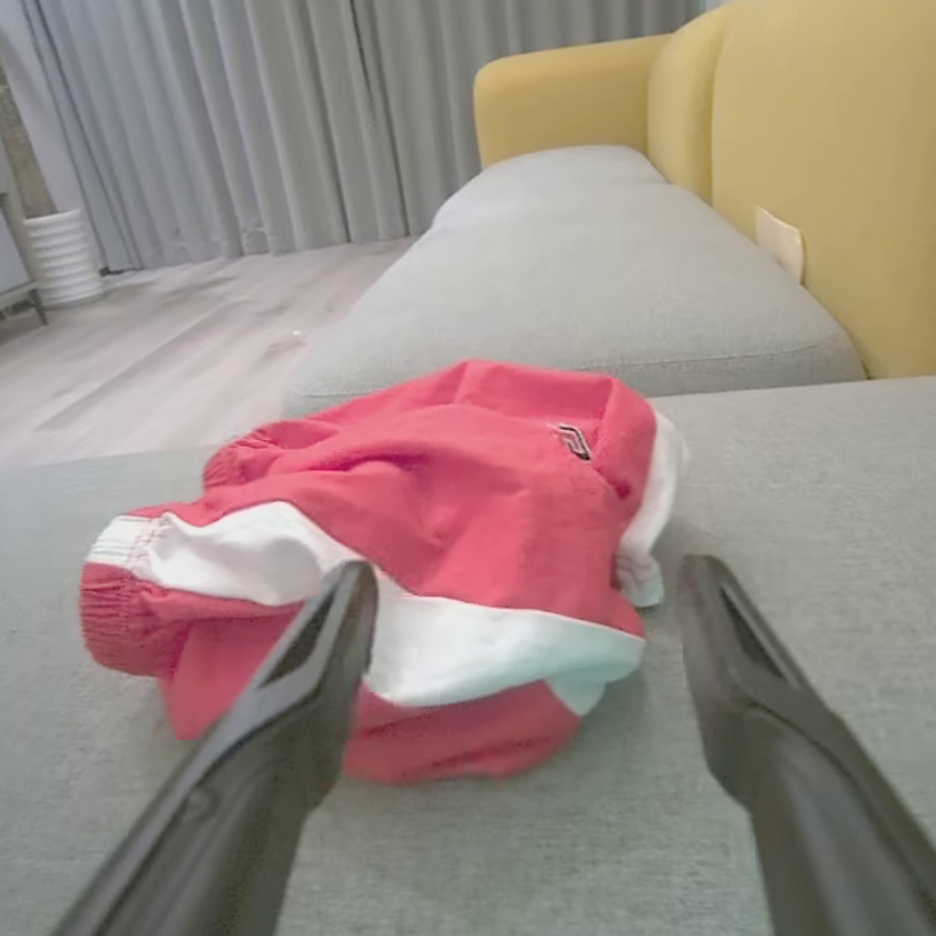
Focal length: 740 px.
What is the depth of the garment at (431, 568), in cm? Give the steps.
Real size ≈ 18.0 cm
Endpoints: (114, 520), (652, 603)
Apparent size = √((652 - 114)² + (603 - 520)²) = 544 px
Distance = focal length × real size / apparent size = 740 × 18.0 / 544 = 24.5 cm
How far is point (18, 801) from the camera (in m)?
0.229
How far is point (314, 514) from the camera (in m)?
0.208
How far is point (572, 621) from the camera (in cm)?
19.9
